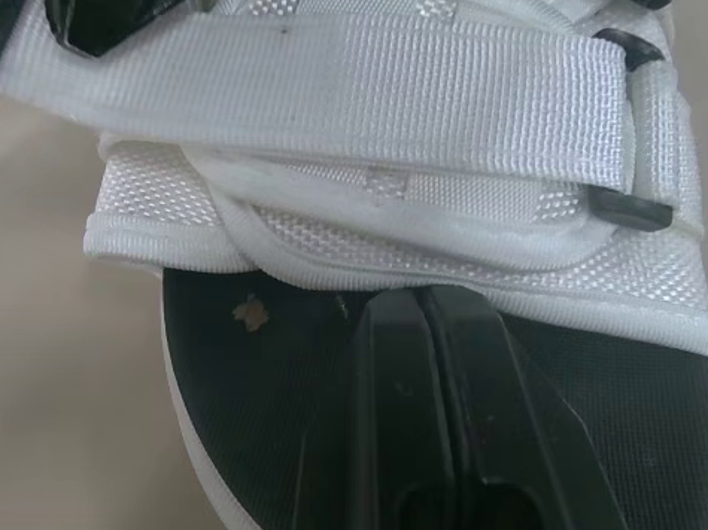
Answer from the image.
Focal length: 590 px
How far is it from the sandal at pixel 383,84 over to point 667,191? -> 4.8cm
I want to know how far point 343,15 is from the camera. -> 9.5cm
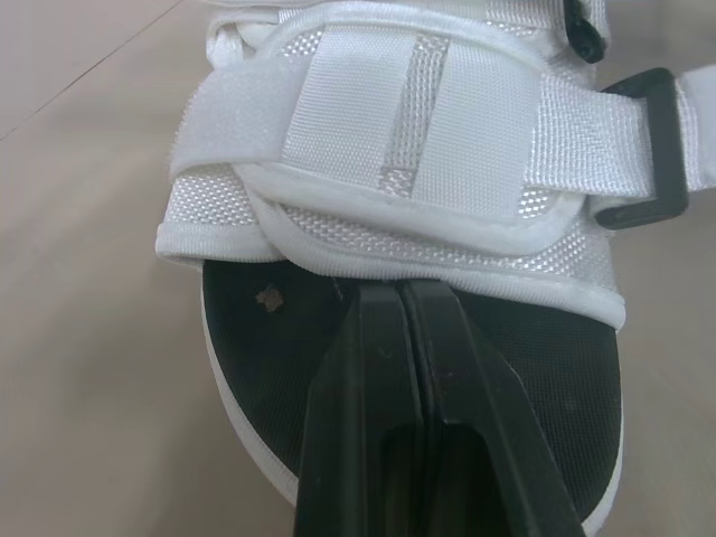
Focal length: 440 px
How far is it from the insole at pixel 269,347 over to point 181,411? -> 3.4cm
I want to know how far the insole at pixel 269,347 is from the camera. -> 9.6cm
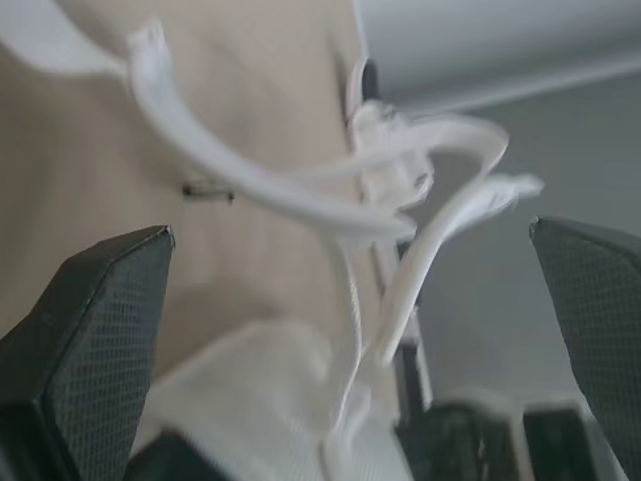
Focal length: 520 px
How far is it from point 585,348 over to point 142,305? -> 7.2cm
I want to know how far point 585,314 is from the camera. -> 8.4cm
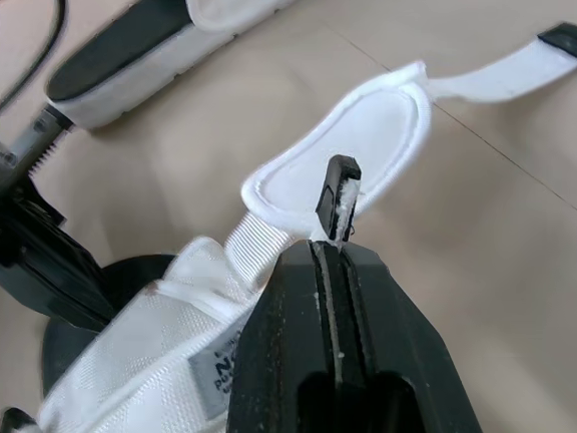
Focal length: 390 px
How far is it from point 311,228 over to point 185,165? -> 14.0cm
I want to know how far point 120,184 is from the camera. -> 24.9cm
